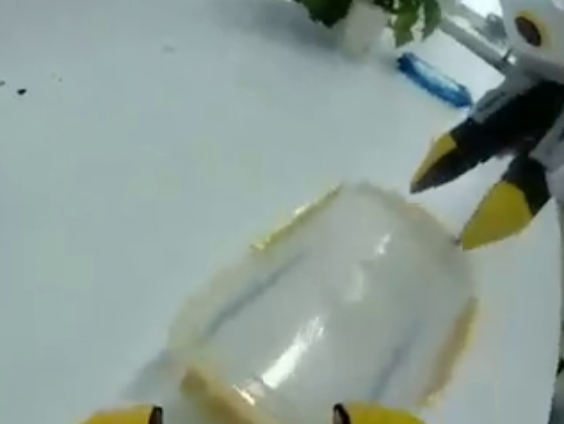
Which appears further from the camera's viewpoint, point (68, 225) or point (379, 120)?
point (379, 120)

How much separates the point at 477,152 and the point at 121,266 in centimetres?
25.3

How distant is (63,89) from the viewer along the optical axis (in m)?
0.321

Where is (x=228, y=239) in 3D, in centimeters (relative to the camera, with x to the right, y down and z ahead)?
(-3.8, 2.0, 26.7)

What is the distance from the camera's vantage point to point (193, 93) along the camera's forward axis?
1.267 ft

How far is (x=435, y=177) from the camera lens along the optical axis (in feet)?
0.838

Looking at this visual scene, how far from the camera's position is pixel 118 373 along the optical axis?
175mm

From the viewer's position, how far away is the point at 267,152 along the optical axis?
1.170 feet

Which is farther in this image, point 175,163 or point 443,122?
point 443,122

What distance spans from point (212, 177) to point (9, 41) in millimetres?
356

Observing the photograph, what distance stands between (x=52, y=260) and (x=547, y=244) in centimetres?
61.3

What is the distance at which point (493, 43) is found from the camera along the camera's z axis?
310.4 cm

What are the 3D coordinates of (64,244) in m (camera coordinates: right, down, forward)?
(-0.139, 0.020, 0.214)

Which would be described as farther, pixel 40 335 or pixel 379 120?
pixel 379 120

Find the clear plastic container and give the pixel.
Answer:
(328,318)

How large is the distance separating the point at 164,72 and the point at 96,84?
0.279 feet

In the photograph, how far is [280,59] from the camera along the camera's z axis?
53.5cm

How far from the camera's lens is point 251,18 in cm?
65.1
